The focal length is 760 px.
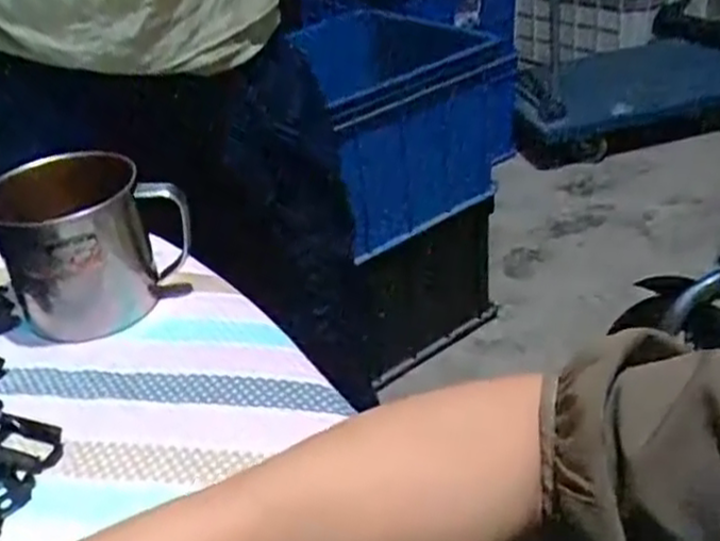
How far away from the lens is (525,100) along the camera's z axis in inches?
95.11

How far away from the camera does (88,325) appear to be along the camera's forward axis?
0.47m

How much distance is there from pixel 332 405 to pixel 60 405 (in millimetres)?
157

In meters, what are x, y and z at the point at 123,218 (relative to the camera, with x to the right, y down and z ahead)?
(-0.149, -0.032, 0.474)

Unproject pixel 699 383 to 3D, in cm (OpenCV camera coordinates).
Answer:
(12.6, 4.2, 28.8)

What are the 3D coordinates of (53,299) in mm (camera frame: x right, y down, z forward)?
(-192, 18, 469)

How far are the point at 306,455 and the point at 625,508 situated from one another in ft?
0.40

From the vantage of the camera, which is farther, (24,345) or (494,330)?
(494,330)

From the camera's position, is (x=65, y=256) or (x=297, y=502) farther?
(x=65, y=256)

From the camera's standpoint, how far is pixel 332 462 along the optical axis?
294 mm

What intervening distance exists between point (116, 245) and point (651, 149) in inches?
83.71

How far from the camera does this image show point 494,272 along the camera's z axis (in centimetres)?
191.4

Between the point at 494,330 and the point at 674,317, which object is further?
the point at 494,330

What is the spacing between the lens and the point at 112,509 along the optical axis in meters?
0.36

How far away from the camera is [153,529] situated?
0.816 ft

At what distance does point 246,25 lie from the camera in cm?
70.5

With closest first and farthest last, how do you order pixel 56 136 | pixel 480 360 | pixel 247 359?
pixel 247 359
pixel 56 136
pixel 480 360

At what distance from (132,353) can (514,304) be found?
1.46 metres

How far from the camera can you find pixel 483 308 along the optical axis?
1.85m

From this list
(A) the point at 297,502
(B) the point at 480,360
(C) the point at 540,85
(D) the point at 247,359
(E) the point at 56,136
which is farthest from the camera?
(C) the point at 540,85

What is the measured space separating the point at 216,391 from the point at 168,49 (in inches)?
14.13

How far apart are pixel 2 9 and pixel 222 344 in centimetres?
36.1

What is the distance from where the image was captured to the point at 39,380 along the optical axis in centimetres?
44.3
